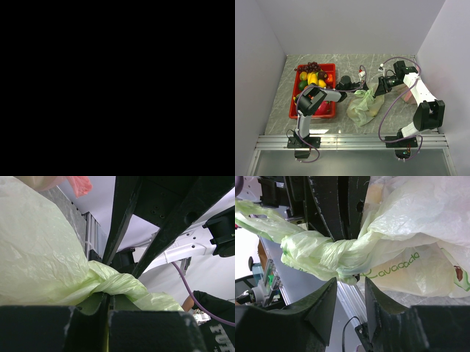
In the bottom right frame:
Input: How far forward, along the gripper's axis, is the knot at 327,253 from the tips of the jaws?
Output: 0.6 cm
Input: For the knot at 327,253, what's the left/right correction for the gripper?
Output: 1.9 cm to the left
